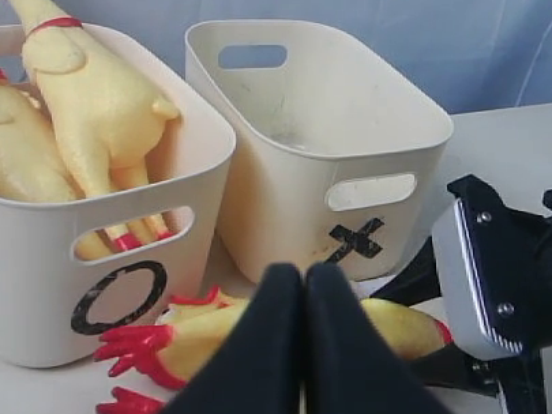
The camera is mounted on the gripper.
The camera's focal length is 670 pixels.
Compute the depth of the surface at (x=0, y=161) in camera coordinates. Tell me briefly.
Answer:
The distance from the camera to the surface at (x=0, y=161) is 47.2 cm.
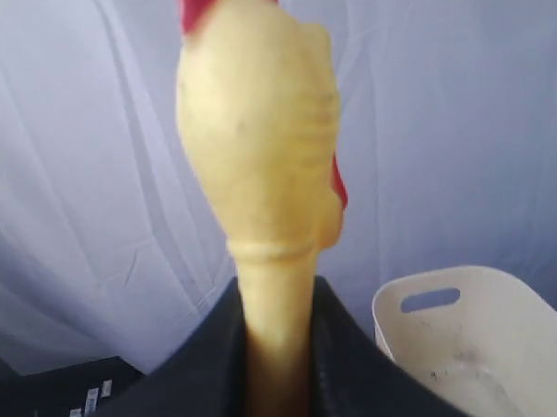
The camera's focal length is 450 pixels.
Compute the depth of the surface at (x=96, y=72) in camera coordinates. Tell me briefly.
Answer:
The distance from the camera to the surface at (x=96, y=72) is 48.8 cm.
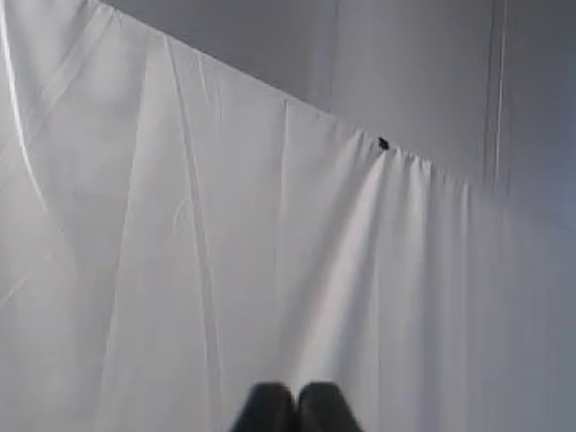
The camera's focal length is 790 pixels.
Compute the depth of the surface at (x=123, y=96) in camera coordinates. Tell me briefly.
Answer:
The distance from the camera to the surface at (x=123, y=96) is 105.0 cm.
